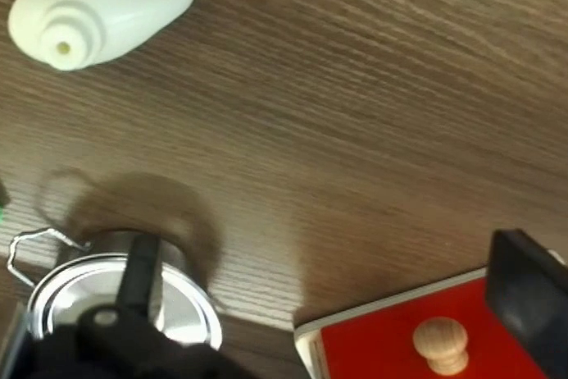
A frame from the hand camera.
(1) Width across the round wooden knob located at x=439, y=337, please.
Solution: My estimate is 0.9 inches.
